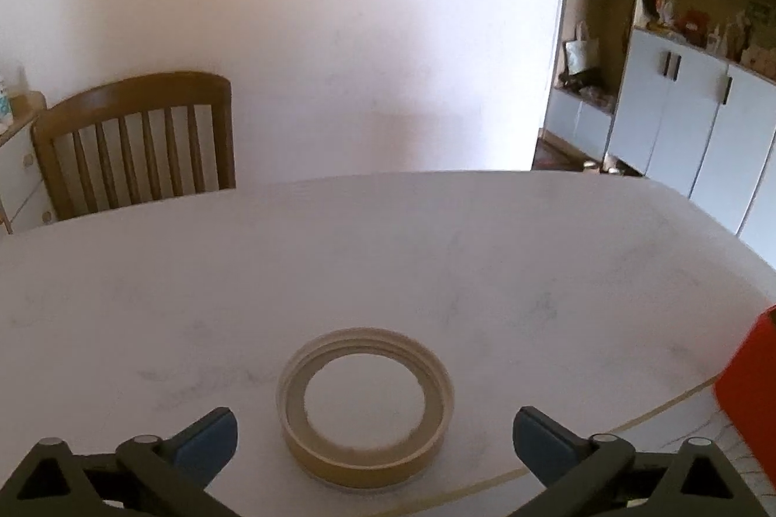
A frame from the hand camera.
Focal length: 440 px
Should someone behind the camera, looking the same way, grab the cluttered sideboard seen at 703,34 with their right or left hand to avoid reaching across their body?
right
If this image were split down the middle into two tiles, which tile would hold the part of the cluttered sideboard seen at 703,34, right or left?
right
